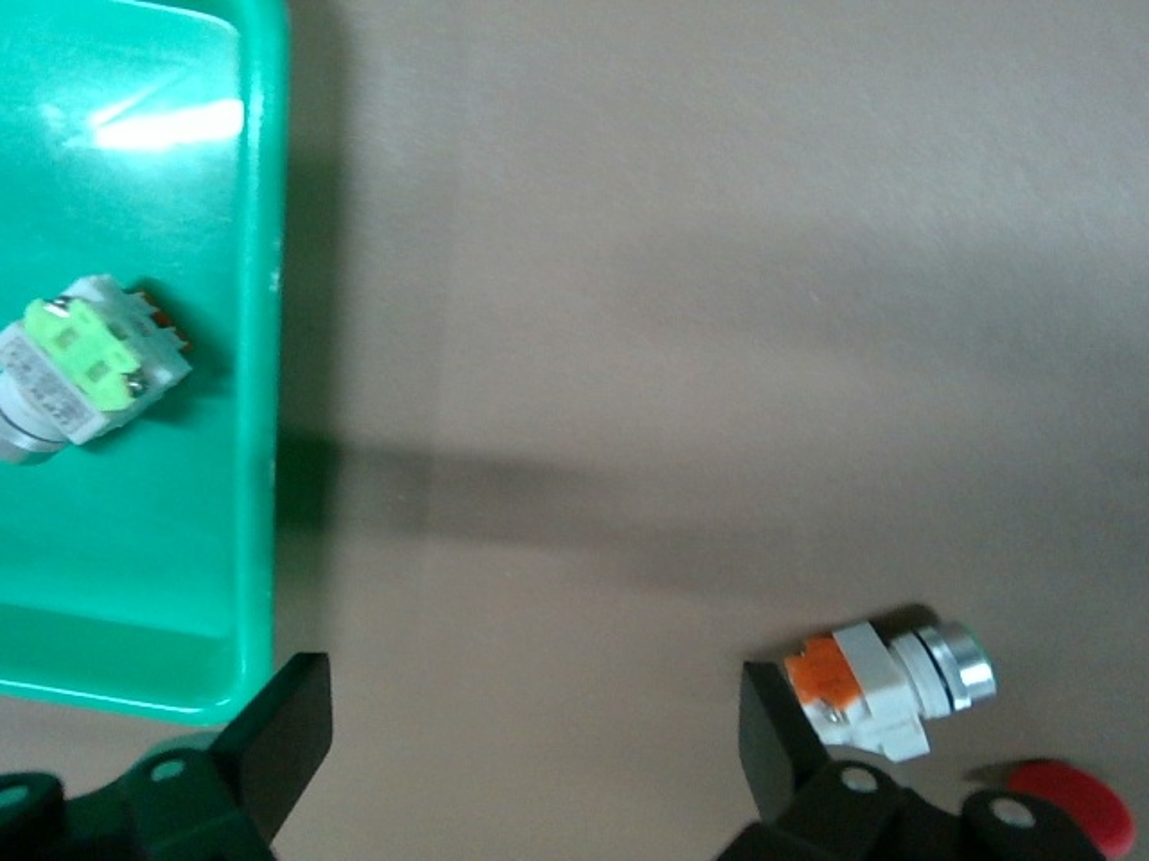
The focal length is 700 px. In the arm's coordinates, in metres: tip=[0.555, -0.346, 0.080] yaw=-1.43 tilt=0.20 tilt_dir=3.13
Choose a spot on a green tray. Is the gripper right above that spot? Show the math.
Green tray: at (146, 108)
Spot straight below the gripper: (558, 545)
Offset right in the picture ≈ -0.119 m
Offset up in the picture ≈ 0.144 m
Picture right, in the arm's axes = (cos(yaw), sin(yaw)) = (cos(-1.43), sin(-1.43)) = (0.140, -0.990)
Picture up, in the arm's axes = (-sin(yaw), cos(yaw)) = (0.990, 0.140)
Move = offset right × picture right + offset up × picture up = -0.119 × (0.140, -0.990) + 0.144 × (0.990, 0.140) = (0.126, 0.138) m
Goal = tip + move = (0.555, -0.346) + (0.126, 0.138) = (0.681, -0.208) m
Distance to move = √(0.126² + 0.138²) = 0.187 m
Lined up (within 0.02 m)? 0.187 ≥ 0.02, so no
